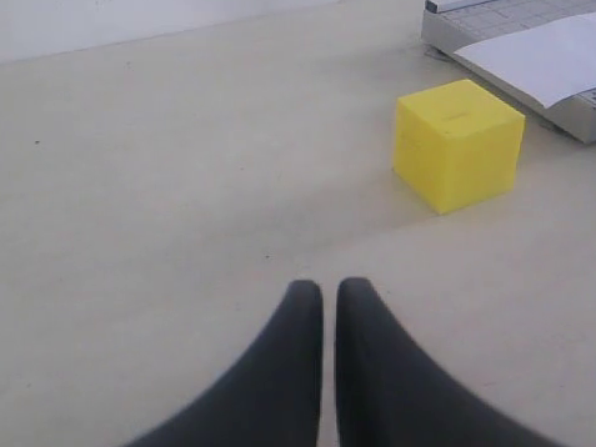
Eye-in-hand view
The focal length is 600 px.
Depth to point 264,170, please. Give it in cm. 44.4 cm.
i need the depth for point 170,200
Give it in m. 0.421 m.
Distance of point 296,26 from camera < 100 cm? Yes.
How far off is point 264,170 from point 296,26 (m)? 0.261 m.
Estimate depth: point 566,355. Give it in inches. 12.3 in.
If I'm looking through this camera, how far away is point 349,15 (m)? 0.659 m.
